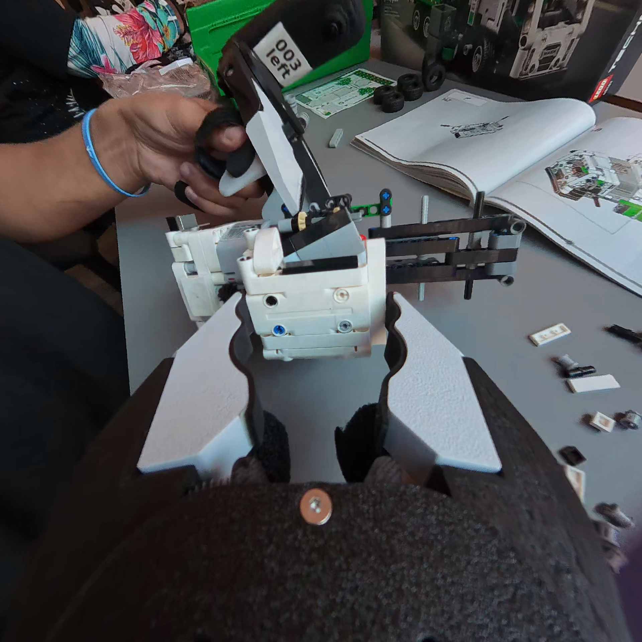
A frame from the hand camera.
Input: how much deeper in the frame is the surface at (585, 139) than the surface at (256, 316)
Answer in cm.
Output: 13.3 centimetres.
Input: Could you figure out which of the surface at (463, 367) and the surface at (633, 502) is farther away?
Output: The surface at (633, 502).
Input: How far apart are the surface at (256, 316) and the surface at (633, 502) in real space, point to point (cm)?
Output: 20.7 centimetres.
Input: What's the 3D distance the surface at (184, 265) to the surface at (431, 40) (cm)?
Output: 51.6 centimetres.
